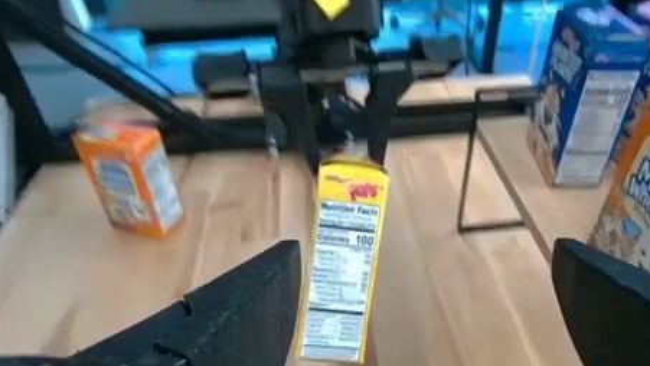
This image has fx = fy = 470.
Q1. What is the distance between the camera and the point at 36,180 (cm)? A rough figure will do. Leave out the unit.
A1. 66

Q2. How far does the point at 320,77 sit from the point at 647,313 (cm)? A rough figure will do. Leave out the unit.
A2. 28

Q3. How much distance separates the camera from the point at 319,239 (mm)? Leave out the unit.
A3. 277

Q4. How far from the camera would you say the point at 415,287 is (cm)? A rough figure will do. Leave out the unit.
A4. 47

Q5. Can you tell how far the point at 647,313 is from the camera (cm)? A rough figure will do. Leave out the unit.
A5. 7

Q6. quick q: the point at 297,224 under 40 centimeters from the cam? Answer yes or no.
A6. No

